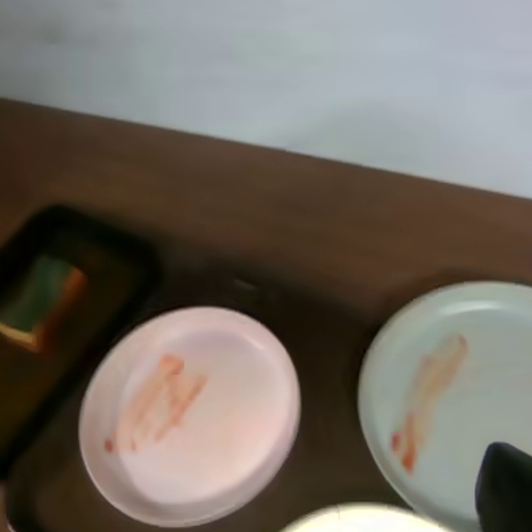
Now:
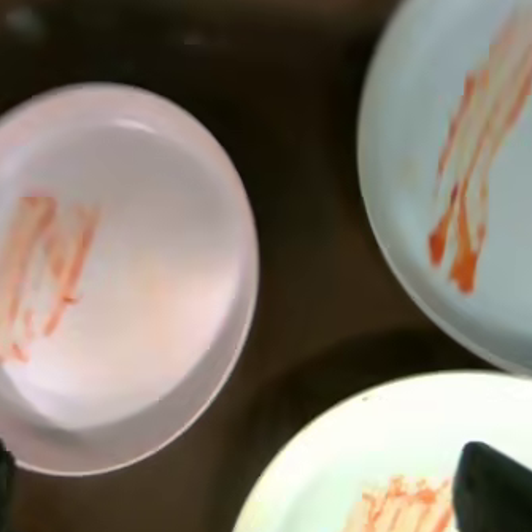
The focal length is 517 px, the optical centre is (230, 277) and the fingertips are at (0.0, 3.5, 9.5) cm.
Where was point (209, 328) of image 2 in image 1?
[257, 459]
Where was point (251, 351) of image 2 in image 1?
[278, 480]
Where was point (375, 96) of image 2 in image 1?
[376, 354]
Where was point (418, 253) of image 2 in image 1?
[385, 443]
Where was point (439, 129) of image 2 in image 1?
[406, 380]
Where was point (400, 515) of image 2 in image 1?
out of view
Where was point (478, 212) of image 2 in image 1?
[421, 429]
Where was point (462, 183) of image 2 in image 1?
[414, 412]
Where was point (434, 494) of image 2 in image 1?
out of view
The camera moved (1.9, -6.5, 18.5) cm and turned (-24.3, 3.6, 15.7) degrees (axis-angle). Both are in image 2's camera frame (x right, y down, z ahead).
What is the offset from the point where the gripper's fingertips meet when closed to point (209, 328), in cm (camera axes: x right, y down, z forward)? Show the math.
Same point in image 1: (257, 459)
Lens distortion: small
With the camera's turn undone = (257, 459) rotated by (24.3, -3.6, -15.7) degrees = (240, 226)
Disparity in y = 226 − 328 = -102 px
Pixels from centre = 226 − 277 = -51 px
Depth = (focal length × move down − pixels from centre × move ahead) / disparity = (517 × (-6.5) − (-51) × 18.5) / (-102) = (-3360.5 − (-943.5)) / (-102) = -2417 / (-102) = 23.7 cm
Right of the camera = (x − centre x) × depth / focal length = (209 − 230) × 23.7 / 517 = -1.0 cm
Down from the camera = (y − centre y) × depth / focal length = (328 − 277) × 23.7 / 517 = 2.3 cm
From the fingertips = (right, down, depth) − fingertips = (-1.0, 2.3, 23.7) − (0.0, 3.5, 9.5) = (-1.0, -1.2, 14.2) cm
Is that point where the fingertips would close? no
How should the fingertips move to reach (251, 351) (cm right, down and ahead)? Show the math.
Same point in image 1: (278, 480)
Lens distortion: small
With the camera's turn undone = (278, 480) rotated by (24.3, -3.6, -15.7) degrees = (264, 239)
Disparity in y = 239 − 351 = -112 px
Pixels from centre = 239 − 277 = -38 px
Depth = (focal length × move down − pixels from centre × move ahead) / disparity = (517 × (-6.5) − (-38) × 18.5) / (-112) = (-3360.5 − (-703)) / (-112) = -2657.5 / (-112) = 23.7 cm
Right of the camera = (x − centre x) × depth / focal length = (251 − 230) × 23.7 / 517 = 1.0 cm
Down from the camera = (y − centre y) × depth / focal length = (351 − 277) × 23.7 / 517 = 3.4 cm
From the fingertips = (right, down, depth) − fingertips = (1.0, 3.4, 23.7) − (0.0, 3.5, 9.5) = (1.0, -0.1, 14.2) cm
Is that point where the fingertips would close? no
